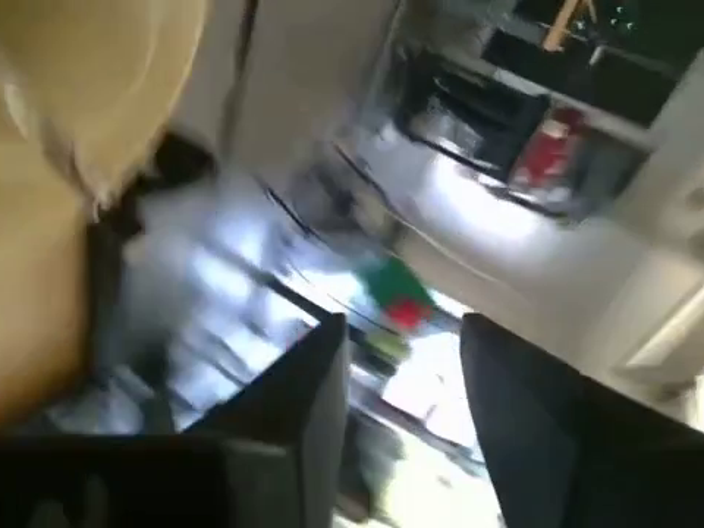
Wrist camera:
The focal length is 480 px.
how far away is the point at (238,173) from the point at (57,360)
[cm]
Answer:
178.4 centimetres.
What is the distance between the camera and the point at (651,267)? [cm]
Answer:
337.9 centimetres.
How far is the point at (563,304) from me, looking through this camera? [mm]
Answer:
3807 millimetres.
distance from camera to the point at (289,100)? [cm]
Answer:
207.5 centimetres.
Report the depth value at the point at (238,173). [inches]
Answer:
80.0 inches.
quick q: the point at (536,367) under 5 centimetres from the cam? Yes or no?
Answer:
No.
